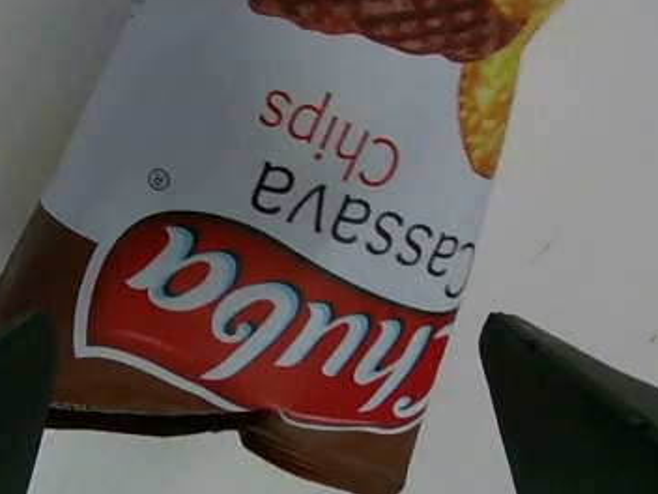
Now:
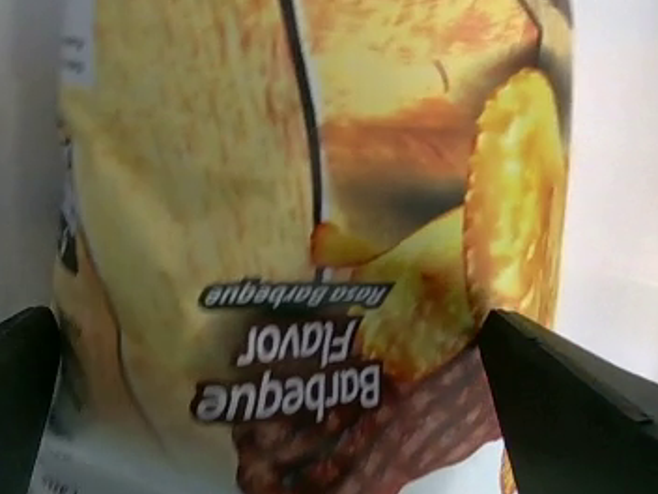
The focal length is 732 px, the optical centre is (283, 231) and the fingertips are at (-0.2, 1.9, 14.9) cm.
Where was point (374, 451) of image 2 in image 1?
out of view
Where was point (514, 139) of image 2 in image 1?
out of view
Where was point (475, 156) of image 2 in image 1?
out of view
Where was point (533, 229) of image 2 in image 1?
out of view
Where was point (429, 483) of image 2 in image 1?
[378, 52]
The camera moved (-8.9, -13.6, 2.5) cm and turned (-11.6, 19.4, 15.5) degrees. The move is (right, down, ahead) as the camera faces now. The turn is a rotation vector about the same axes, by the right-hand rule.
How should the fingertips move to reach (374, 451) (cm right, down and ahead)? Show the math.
In image 1: out of view, so can't triangulate
Depth by eye ~ 13.4 cm
Right of the camera = (x - centre x) * depth / focal length = (374 - 283) * 13.4 / 732 = 1.7 cm
Down from the camera = (y - centre y) * depth / focal length = (451 - 231) * 13.4 / 732 = 4.0 cm
Offset = (right, down, depth) - fingertips = (1.7, 4.0, 13.4) - (-0.2, 1.9, 14.9) = (1.9, 2.1, -1.5) cm
If I closed now, would that point be between the fingertips? maybe
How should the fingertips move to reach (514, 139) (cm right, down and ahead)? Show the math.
In image 1: out of view, so can't triangulate
Depth by eye ~ 13.8 cm
Right of the camera = (x - centre x) * depth / focal length = (514 - 283) * 13.8 / 732 = 4.4 cm
Down from the camera = (y - centre y) * depth / focal length = (139 - 231) * 13.8 / 732 = -1.7 cm
Offset = (right, down, depth) - fingertips = (4.4, -1.7, 13.8) - (-0.2, 1.9, 14.9) = (4.6, -3.6, -1.1) cm
If I closed now, would that point be between the fingertips? no
